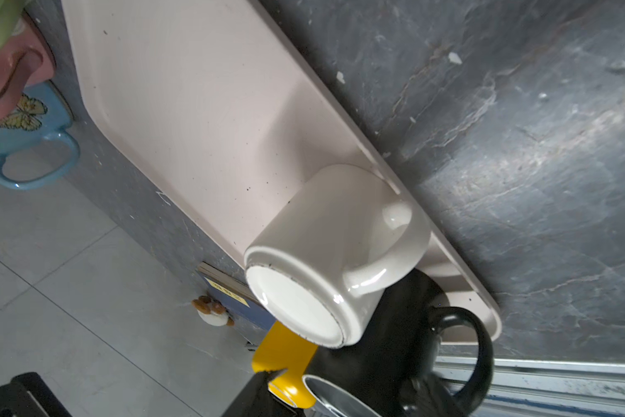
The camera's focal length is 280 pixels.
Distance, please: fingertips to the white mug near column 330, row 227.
7.4 centimeters
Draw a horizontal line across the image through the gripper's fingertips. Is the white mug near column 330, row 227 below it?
no
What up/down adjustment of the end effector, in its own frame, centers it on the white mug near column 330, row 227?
up: 2.1 centimeters
